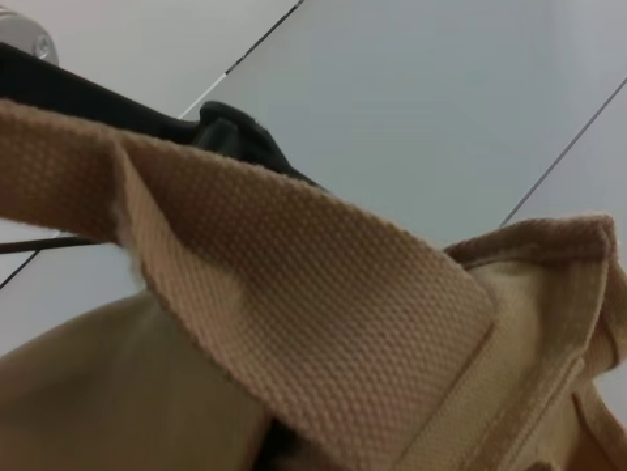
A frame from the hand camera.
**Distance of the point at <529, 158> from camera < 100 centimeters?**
Yes

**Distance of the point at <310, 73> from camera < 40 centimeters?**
No

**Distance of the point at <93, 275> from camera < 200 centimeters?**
Yes

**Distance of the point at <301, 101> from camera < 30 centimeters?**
No

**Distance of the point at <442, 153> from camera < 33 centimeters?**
No

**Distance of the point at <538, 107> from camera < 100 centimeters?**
Yes

